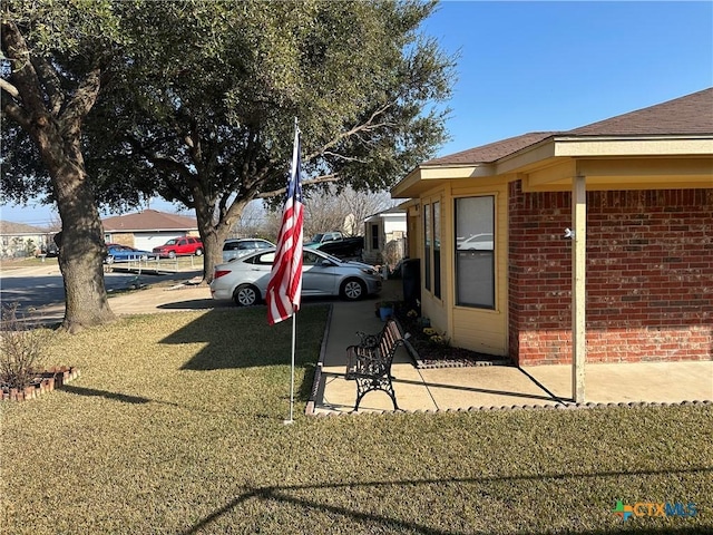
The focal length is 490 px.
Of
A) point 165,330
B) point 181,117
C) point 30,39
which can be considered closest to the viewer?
point 30,39

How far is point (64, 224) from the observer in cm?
989

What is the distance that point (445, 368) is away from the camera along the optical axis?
6.34 meters

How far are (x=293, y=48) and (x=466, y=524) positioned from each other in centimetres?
939

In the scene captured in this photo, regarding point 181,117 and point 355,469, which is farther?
point 181,117

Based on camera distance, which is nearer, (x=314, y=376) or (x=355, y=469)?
(x=355, y=469)

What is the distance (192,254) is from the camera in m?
41.3

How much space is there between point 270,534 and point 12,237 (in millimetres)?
75701

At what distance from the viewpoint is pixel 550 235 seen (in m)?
5.99

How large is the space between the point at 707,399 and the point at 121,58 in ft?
34.8

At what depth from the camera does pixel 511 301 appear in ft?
20.7

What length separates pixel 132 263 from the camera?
115 ft

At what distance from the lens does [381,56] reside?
13.9 m

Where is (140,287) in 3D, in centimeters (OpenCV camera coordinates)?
(-894, 81, 2019)

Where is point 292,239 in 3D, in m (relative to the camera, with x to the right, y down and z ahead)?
(-0.62, -0.27, 4.68)

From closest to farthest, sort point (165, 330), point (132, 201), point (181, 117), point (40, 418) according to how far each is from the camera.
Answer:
point (40, 418) < point (165, 330) < point (181, 117) < point (132, 201)

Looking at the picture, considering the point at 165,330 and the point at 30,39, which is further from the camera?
the point at 165,330

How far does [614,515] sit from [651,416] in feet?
6.03

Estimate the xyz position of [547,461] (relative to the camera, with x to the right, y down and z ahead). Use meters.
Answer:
(1.48, 1.50, 3.76)

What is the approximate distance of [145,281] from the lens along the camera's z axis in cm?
2358

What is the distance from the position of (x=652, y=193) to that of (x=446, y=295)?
296cm

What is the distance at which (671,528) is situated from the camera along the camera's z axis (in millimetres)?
2924

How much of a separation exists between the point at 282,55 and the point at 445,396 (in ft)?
24.1
